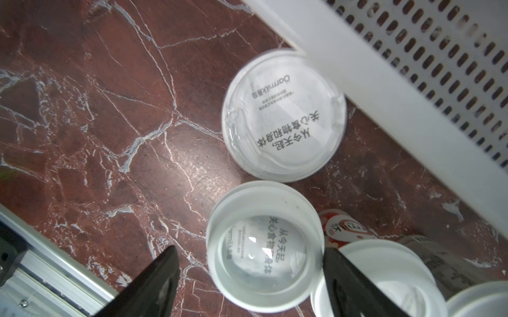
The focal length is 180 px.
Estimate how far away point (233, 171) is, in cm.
17.1
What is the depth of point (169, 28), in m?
0.15
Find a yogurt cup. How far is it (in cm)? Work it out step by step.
Location: (284, 108)
Opposite edges: (235, 76), (326, 162)
Apparent span = √((326 - 235)² + (162 - 76)²) = 125 px
Real span ≈ 7.1 cm
Depth = focal length · real span / apparent span = 180 · 7.1 / 125 = 10.2 cm
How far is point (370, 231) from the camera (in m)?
0.17
